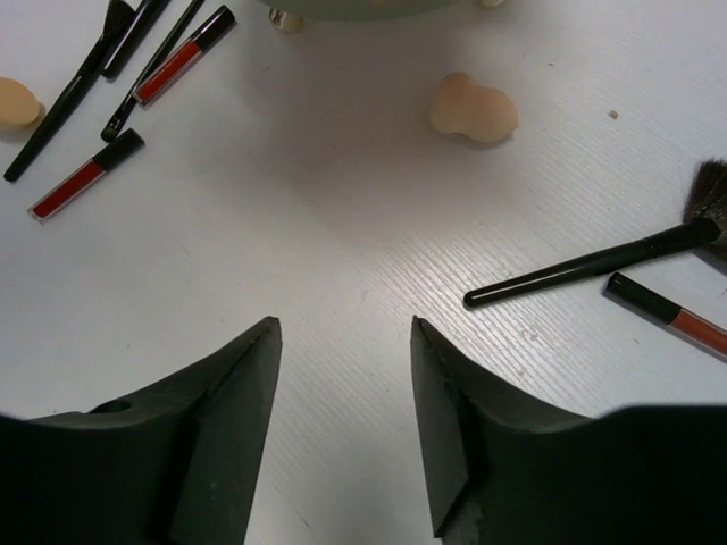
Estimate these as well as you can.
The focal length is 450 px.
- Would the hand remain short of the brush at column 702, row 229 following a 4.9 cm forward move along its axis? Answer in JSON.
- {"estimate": true}
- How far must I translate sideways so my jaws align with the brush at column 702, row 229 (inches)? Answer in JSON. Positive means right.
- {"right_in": 8.0}
